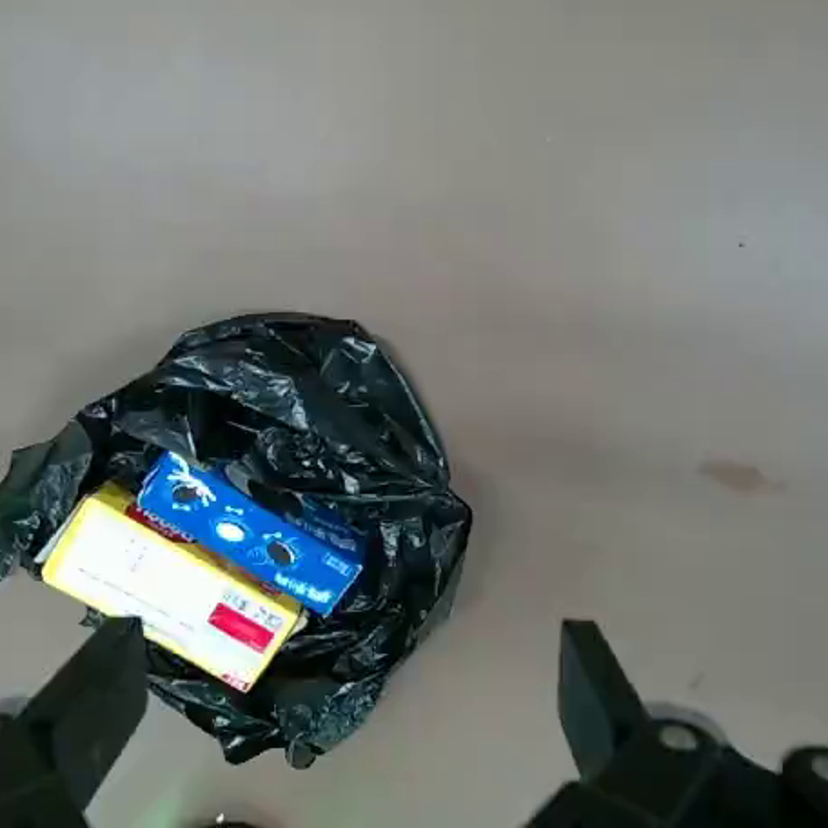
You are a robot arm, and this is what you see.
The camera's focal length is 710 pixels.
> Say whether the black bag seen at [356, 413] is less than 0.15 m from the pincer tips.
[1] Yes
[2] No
2
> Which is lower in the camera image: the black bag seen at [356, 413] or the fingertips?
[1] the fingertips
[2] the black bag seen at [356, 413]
1
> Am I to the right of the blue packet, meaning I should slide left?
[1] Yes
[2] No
1
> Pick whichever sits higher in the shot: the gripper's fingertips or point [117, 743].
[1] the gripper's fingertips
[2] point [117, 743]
1
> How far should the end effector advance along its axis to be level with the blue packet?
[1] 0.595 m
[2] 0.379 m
2
